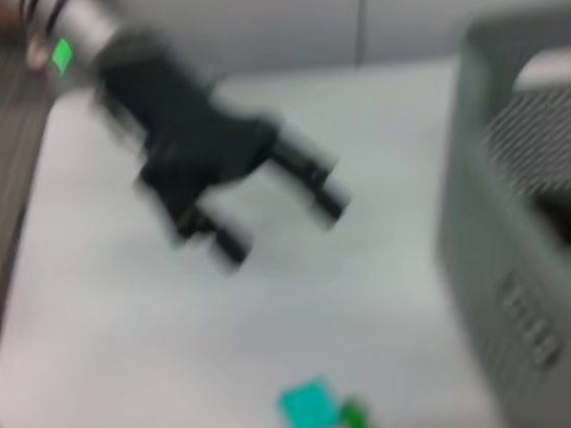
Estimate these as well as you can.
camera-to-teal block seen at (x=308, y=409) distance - 38.4 cm.
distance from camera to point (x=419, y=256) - 48.5 cm.
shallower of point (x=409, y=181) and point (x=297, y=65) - Point (x=409, y=181).
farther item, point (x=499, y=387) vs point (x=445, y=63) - Point (x=445, y=63).
